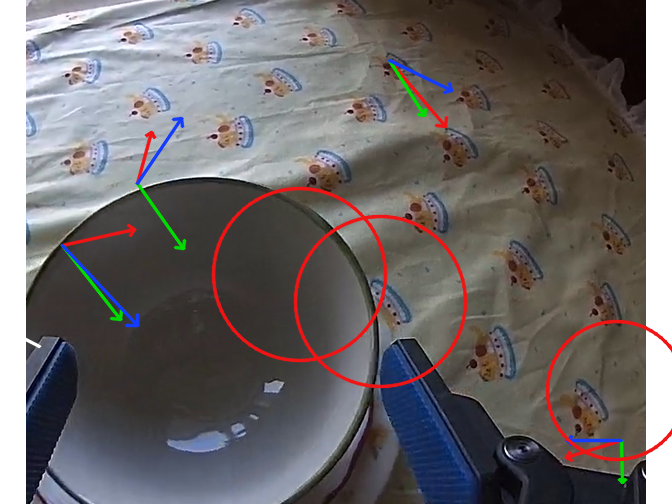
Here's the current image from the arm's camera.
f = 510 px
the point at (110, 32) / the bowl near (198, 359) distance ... 407 millimetres.
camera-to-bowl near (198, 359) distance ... 182 millimetres.
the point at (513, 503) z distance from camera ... 75 millimetres.
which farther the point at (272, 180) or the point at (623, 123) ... The point at (623, 123).
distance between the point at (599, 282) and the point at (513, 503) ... 343 millimetres.
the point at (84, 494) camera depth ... 133 millimetres.
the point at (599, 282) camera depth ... 366 millimetres.
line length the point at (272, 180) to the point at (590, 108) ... 365 millimetres.
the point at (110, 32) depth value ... 441 millimetres.
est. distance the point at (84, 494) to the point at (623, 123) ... 574 millimetres.
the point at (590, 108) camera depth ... 487 millimetres.
